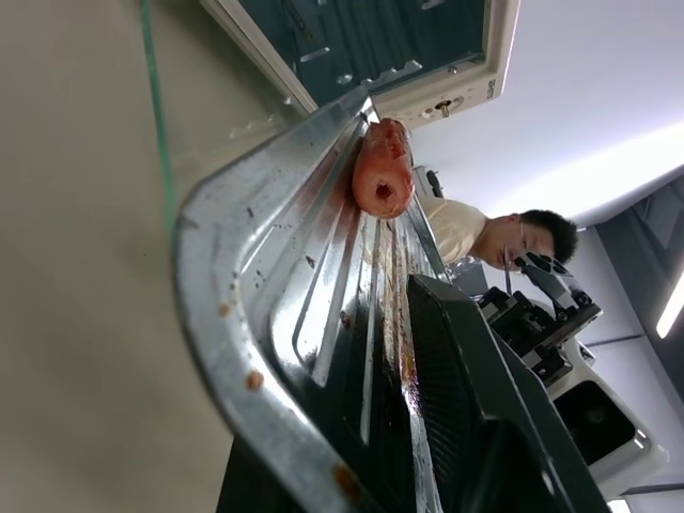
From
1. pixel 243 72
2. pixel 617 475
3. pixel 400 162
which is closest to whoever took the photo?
pixel 400 162

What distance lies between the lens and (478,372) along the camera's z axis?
63 mm

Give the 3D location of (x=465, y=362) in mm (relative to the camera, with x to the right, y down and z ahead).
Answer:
(19, 16, 64)

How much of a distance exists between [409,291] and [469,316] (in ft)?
0.068

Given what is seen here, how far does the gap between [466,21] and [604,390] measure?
0.315 m

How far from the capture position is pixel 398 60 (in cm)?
38.8

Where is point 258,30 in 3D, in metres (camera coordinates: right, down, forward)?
(-0.055, -0.150, 0.274)

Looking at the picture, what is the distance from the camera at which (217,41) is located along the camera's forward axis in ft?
0.829

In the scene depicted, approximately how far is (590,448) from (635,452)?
1.8cm

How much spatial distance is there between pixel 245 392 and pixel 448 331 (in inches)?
1.38

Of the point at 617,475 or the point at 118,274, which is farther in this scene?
the point at 617,475

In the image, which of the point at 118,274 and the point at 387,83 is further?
the point at 387,83

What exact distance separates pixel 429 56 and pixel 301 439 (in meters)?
0.396

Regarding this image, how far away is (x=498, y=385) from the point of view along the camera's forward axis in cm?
6.1

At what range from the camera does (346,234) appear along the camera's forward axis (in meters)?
0.108

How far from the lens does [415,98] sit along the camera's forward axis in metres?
0.398

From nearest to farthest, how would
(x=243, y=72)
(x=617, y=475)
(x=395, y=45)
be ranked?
(x=617, y=475) < (x=243, y=72) < (x=395, y=45)

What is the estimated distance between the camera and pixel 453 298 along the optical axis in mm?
78

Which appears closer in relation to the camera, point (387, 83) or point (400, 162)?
point (400, 162)

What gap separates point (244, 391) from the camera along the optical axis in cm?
5.1

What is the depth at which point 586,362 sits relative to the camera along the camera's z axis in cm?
21.8

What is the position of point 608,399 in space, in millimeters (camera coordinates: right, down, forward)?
(134, 71, 207)
